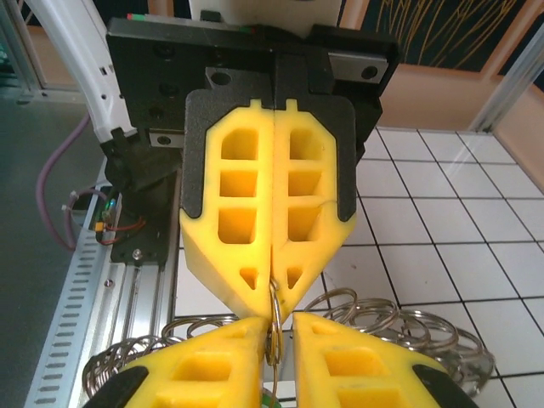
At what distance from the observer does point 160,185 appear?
1.436ft

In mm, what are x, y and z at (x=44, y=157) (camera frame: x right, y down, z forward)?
(-367, -81, 538)

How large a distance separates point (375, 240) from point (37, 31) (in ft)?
2.230

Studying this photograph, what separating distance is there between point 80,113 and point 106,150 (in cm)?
30.7

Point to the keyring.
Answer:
(274, 308)

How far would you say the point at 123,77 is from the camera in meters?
0.111

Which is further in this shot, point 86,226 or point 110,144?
point 86,226

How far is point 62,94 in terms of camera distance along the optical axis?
643mm

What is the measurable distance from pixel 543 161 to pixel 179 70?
2.835 feet

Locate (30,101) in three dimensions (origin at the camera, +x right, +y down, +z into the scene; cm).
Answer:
(-45.2, -19.8, 62.1)

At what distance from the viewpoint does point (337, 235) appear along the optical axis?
0.317ft

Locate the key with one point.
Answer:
(269, 398)

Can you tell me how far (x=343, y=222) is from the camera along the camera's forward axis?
0.098 m

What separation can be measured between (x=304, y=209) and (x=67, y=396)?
0.375 meters

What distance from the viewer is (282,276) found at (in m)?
0.092

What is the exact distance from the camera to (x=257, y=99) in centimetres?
10.1

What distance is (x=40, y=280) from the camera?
1.344 feet

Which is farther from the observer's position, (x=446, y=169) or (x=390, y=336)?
(x=446, y=169)

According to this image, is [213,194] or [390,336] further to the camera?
[390,336]
